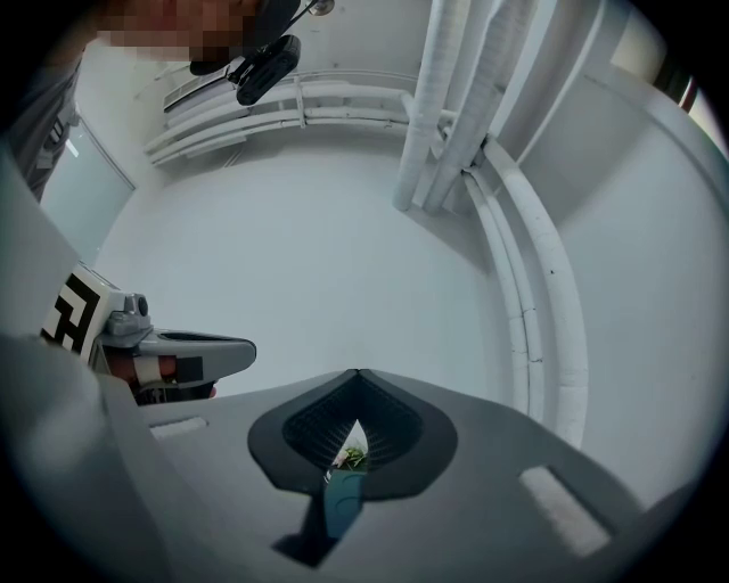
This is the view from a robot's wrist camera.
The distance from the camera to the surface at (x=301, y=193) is 992 mm.
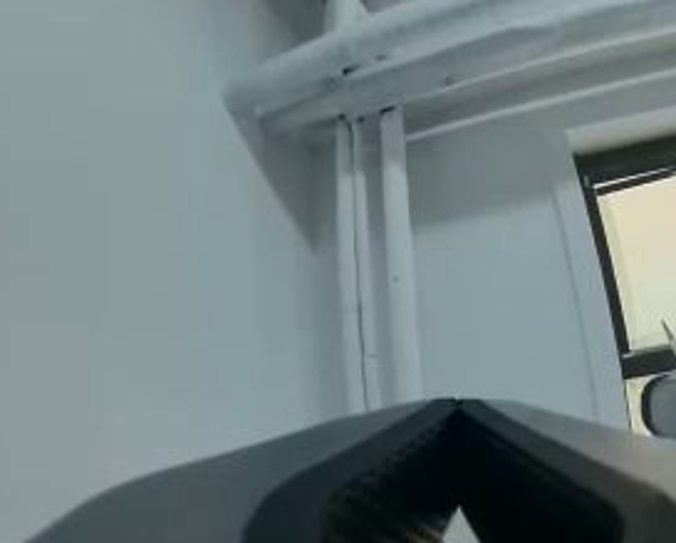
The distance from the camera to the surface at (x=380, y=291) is 1243 mm.
